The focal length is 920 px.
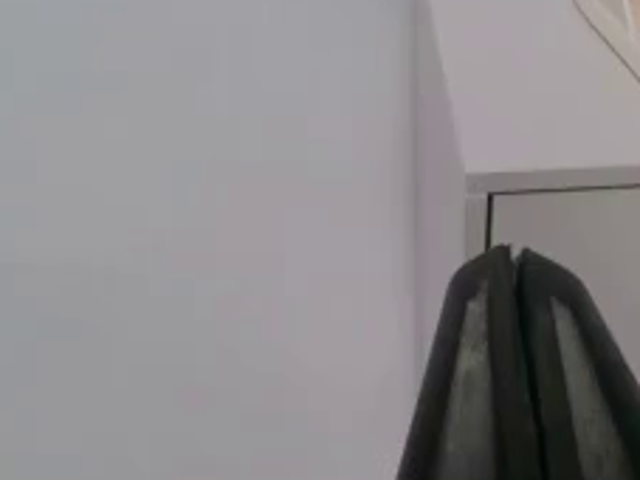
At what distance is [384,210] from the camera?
683 millimetres

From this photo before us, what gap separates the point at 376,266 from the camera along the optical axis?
0.71 metres

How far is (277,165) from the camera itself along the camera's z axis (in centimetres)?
66.4

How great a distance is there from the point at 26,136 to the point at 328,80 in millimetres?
206

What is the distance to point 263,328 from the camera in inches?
29.53

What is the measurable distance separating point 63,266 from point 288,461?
280 mm

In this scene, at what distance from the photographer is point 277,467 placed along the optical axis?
0.85 metres

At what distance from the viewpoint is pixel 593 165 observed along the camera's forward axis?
0.34 m

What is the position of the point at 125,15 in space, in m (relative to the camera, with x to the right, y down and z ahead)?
(-0.119, -0.138, 0.602)

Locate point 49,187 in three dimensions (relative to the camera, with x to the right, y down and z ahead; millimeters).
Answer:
(-187, -35, 672)

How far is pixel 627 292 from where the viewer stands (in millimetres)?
379

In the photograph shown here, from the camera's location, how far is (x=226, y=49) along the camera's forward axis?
616 mm

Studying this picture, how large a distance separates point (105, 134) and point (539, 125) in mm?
367

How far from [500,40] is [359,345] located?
0.38 metres

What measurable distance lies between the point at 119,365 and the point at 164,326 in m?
0.06

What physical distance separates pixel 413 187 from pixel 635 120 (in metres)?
0.31

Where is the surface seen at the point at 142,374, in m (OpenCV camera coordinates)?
(-0.146, 0.112, 0.779)

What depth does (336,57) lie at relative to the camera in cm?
61.7
